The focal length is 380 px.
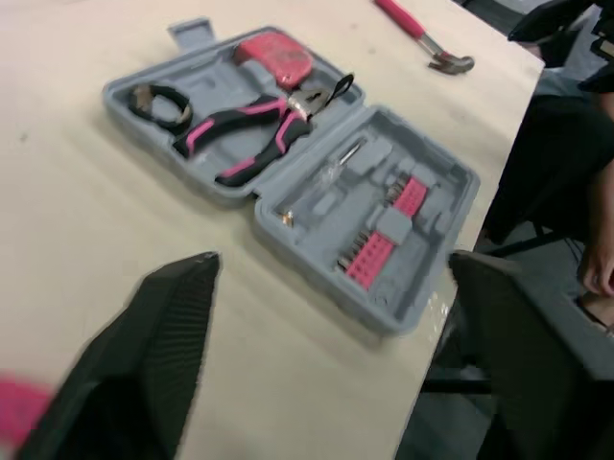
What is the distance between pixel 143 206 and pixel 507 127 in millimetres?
441

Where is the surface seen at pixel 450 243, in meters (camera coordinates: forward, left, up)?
(0.275, -0.107, -0.009)

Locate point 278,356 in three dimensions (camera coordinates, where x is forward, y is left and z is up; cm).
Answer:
(19.6, 1.4, -6.6)

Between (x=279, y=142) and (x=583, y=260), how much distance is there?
2.836 feet

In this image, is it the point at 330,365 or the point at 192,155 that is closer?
the point at 330,365

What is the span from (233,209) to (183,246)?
0.137ft

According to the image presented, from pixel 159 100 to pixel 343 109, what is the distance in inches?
5.96

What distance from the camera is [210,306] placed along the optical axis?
97 millimetres

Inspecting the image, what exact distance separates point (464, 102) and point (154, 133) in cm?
38.5

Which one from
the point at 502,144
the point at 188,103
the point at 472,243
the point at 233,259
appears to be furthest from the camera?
the point at 502,144

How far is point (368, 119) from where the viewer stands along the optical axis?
0.332 metres

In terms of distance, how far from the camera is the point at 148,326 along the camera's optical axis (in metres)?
0.064

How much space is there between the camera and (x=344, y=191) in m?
0.272

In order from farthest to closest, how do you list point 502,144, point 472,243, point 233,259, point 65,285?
point 502,144, point 472,243, point 233,259, point 65,285

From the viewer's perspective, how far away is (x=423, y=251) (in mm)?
266

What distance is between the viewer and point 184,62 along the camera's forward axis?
0.947ft

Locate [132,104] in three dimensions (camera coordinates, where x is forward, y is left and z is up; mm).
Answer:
(246, 114, 83)

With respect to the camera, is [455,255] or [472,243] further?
[472,243]

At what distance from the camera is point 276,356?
19.6cm

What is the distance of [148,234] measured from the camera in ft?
0.699

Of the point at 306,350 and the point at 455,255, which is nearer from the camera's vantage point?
the point at 455,255

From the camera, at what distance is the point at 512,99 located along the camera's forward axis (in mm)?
528

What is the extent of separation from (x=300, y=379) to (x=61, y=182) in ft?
0.575
